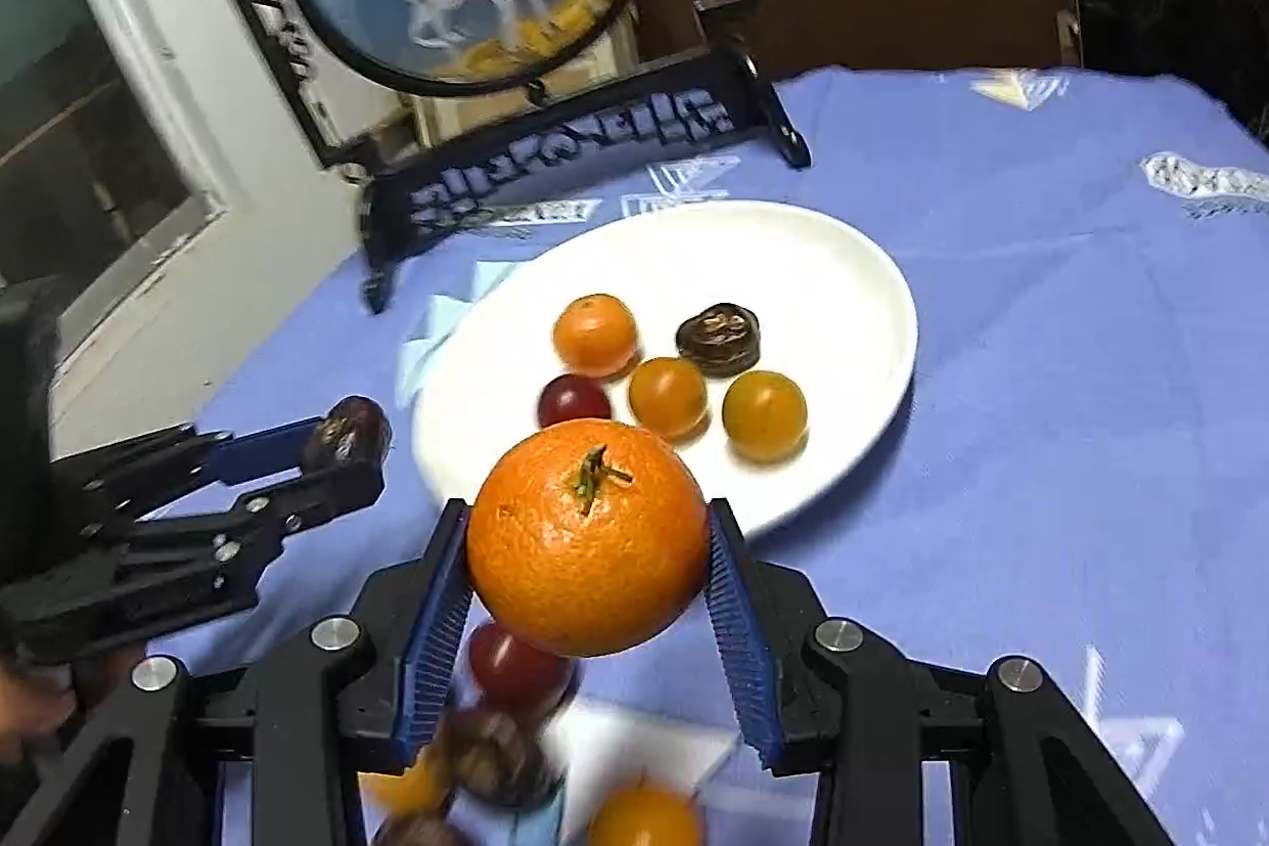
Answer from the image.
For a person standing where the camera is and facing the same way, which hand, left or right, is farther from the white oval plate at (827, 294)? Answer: left
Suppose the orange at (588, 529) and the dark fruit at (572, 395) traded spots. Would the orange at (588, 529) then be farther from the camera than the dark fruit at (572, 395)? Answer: yes
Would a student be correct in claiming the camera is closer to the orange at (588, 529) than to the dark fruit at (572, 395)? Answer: yes
